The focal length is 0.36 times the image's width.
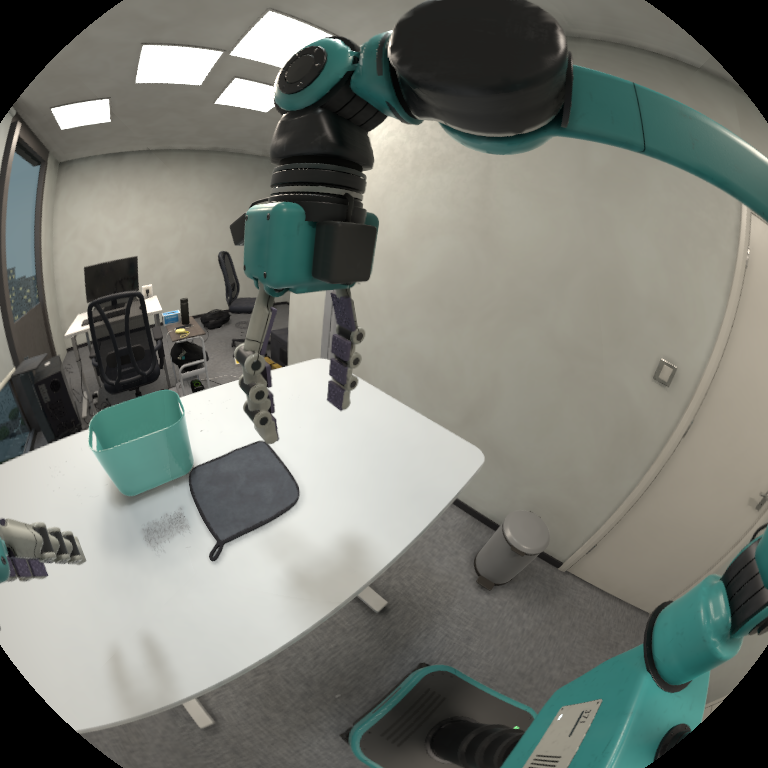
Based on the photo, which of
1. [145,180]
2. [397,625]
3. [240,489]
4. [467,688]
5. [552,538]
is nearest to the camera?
[240,489]

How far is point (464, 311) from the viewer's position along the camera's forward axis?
4.034ft

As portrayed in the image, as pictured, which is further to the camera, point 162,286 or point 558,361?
point 162,286

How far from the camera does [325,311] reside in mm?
1874

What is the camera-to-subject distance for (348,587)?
0.30 metres

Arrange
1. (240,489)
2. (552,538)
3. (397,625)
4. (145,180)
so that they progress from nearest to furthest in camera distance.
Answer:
(240,489), (397,625), (552,538), (145,180)

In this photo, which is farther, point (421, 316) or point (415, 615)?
point (421, 316)

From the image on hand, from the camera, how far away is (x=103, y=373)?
107.5 centimetres

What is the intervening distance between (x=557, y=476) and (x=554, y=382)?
0.46 meters

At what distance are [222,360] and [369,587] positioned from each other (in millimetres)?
2621

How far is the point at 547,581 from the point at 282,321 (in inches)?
170.80

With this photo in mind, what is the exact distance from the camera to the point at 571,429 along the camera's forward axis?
1.02 meters

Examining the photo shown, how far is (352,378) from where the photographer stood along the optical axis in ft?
0.84

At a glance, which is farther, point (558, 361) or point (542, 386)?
point (542, 386)

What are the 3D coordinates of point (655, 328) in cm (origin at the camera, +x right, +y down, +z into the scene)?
(101.4, -20.7, 67.9)

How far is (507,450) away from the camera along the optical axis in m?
1.26

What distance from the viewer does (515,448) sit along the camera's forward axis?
4.023 ft

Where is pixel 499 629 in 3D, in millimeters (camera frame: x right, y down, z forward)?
(535, 1136, 862)

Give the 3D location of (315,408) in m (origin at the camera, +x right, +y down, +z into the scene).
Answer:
(-0.162, 0.058, 0.647)

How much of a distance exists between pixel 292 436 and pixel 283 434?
0.02m

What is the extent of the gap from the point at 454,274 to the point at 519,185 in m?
0.52

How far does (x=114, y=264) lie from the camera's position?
4.689ft

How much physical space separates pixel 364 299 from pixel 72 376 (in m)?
3.46
